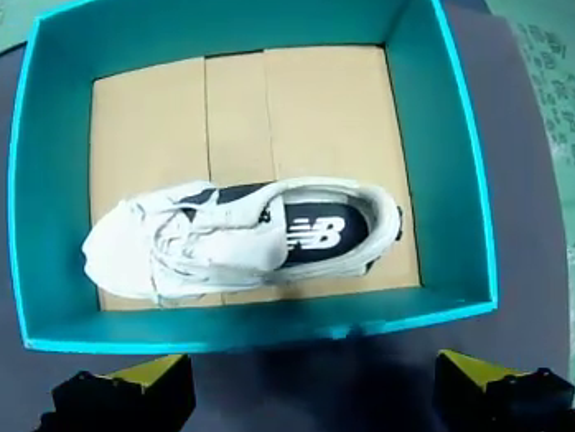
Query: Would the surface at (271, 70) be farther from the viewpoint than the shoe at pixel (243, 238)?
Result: yes
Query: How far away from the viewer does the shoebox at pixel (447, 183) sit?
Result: I'd estimate 276 millimeters.
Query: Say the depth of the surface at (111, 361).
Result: Its depth is about 337 millimeters.
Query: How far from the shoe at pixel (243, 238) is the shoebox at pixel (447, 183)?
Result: Around 176 millimeters.
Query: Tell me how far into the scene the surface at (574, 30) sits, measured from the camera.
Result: That's 1326 millimeters.
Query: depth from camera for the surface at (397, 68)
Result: 345 millimeters or so.
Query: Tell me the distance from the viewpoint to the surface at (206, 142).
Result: The depth is 358 millimeters.
